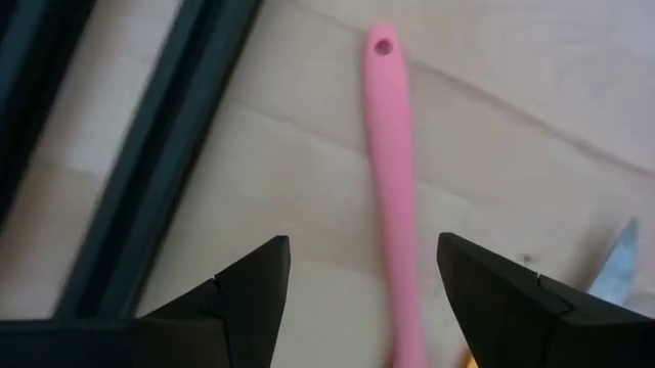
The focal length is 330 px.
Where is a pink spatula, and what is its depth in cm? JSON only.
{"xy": [385, 72], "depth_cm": 13.3}
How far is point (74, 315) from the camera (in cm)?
11.6
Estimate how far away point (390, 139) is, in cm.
13.5
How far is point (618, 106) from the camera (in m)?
0.154
